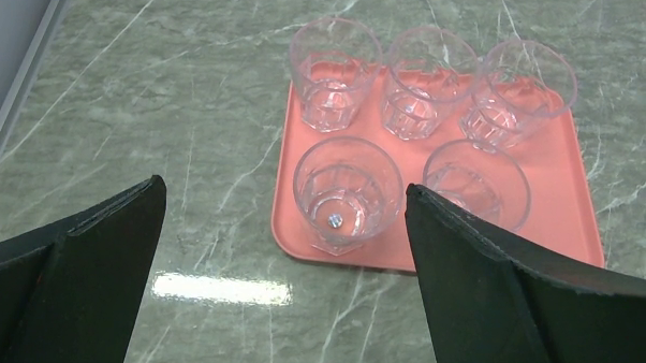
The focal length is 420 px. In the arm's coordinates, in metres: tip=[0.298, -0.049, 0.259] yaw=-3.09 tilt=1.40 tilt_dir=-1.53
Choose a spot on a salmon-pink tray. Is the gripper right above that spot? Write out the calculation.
Salmon-pink tray: pixel (576, 215)
Going straight down, the gripper lands at: (276, 302)
Gap right in the picture ~ 0.291 m
Gap up in the picture ~ 0.083 m
Picture right, in the arm's axes = (cos(yaw), sin(yaw)) = (cos(-3.09), sin(-3.09)) = (-0.999, -0.052)
Picture up, in the arm's axes = (-sin(yaw), cos(yaw)) = (0.052, -0.999)
Move = gap right * picture right + gap up * picture up = 0.291 * (-0.999, -0.052) + 0.083 * (0.052, -0.999) = (-0.286, -0.098) m
Goal = tip + move = (0.298, -0.049) + (-0.286, -0.098) = (0.012, -0.147) m
Length of the move = sqrt((-0.286)**2 + (-0.098)**2) = 0.302 m
Lined up (within 0.02 m)? 0.302 >= 0.02, so no
